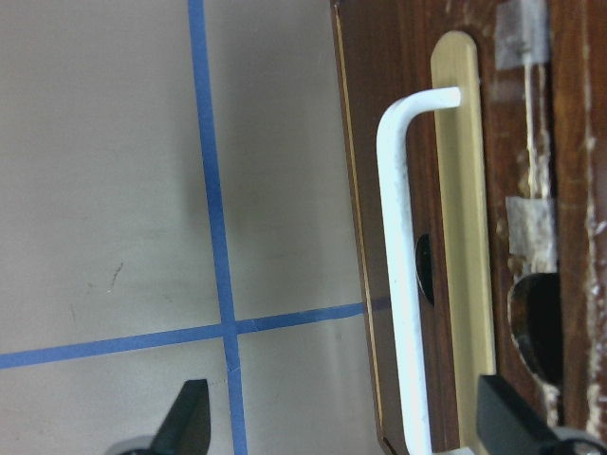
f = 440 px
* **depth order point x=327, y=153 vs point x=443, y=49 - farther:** point x=327, y=153
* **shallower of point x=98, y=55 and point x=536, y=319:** point x=536, y=319
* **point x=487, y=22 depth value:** 14.7 centimeters
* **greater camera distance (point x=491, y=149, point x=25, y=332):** point x=25, y=332
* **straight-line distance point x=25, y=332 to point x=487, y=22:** 31.6 centimeters
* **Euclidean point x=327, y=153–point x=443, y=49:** 15.5 centimeters
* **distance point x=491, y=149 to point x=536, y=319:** 6.1 centimeters
